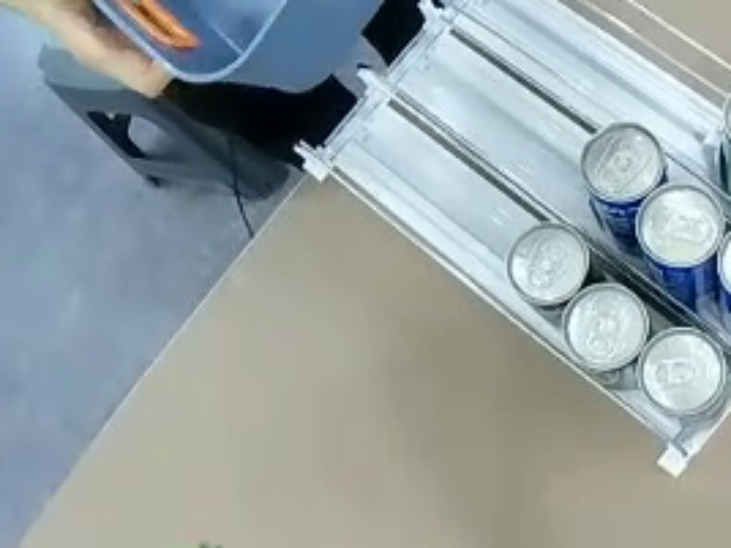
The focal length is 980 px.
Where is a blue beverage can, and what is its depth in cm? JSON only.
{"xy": [680, 216], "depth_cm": 56.1}
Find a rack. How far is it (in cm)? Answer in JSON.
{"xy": [462, 148], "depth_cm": 75.6}
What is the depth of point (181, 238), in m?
1.815
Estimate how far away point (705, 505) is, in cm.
65.2
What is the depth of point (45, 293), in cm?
185.2
